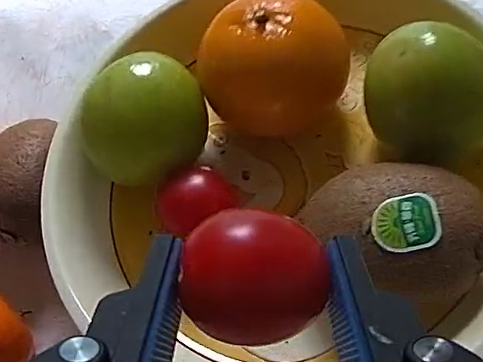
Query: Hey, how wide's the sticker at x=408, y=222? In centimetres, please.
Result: 2.2 cm or so.
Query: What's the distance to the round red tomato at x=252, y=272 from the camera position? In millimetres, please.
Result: Close to 103 mm.
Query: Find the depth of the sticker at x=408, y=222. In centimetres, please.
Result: Around 15.1 cm.
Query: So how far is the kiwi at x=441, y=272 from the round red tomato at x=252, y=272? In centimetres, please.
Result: About 7.4 cm, straight-line.
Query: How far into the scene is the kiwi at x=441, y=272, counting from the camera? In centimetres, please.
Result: 14.7 cm.
